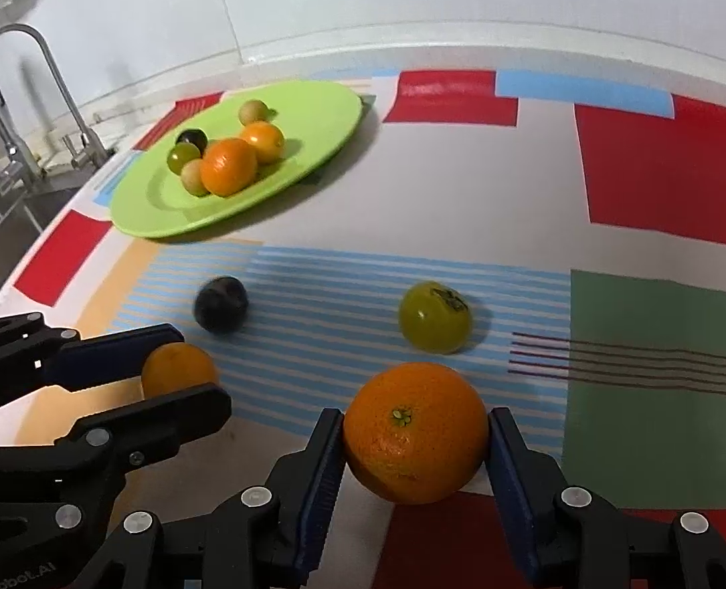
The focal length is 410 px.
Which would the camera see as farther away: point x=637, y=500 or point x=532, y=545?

Point x=637, y=500

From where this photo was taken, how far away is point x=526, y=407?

~0.139 meters

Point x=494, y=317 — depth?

~0.168 meters

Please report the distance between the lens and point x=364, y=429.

~0.102 meters

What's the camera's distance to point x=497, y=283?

~0.180 meters

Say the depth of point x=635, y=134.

~0.238 meters

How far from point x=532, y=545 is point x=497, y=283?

~0.133 meters

